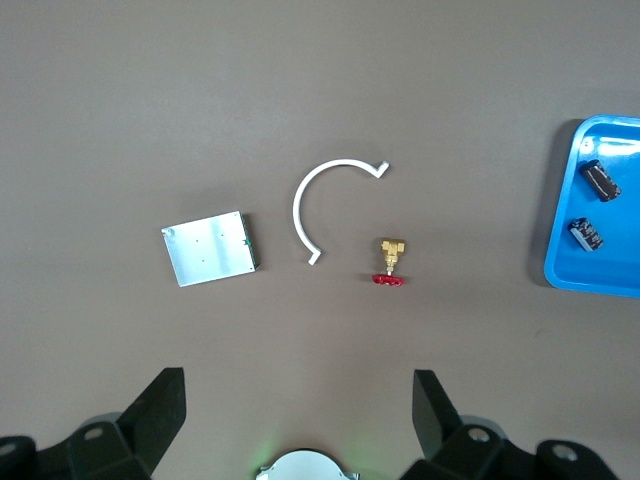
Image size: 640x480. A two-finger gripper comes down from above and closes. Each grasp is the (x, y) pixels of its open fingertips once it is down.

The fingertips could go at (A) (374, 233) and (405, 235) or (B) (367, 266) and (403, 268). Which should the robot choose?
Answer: B

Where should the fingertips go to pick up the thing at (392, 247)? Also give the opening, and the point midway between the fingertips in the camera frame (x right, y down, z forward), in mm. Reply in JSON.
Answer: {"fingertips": [[377, 259], [401, 260]], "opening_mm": 38, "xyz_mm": [108, 26, 631]}

